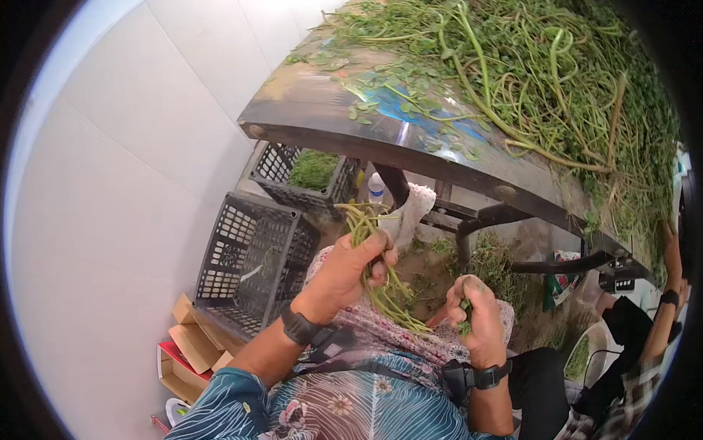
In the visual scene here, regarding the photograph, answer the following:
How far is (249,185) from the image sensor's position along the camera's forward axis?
112.5 cm

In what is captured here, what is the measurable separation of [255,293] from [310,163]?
0.658 metres

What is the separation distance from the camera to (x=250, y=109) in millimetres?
280

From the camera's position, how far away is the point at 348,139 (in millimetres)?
255

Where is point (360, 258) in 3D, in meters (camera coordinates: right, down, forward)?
(0.011, 0.044, 0.259)

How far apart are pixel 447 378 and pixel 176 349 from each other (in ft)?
3.565

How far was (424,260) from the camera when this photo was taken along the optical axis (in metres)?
0.893

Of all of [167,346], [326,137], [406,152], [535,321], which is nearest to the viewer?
[406,152]

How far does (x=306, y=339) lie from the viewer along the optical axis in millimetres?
256

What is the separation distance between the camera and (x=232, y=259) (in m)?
0.897

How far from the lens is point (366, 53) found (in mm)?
293

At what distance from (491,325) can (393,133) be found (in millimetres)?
270

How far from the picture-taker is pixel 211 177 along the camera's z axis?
3.214 ft

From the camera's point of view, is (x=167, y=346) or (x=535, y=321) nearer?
(x=167, y=346)

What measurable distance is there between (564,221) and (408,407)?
0.999 feet

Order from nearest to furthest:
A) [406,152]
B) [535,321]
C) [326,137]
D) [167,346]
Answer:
[406,152]
[326,137]
[167,346]
[535,321]

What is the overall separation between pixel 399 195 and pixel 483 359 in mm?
382

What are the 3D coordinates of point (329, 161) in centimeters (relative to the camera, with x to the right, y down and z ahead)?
(-10.2, -27.0, 102.1)

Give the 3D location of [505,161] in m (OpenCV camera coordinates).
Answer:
(0.180, -0.070, 0.215)

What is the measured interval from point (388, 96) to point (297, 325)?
12.05 inches

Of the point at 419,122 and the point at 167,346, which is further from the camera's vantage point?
the point at 167,346

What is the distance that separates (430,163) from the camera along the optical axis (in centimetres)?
23.5

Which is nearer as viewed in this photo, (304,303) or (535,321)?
(304,303)
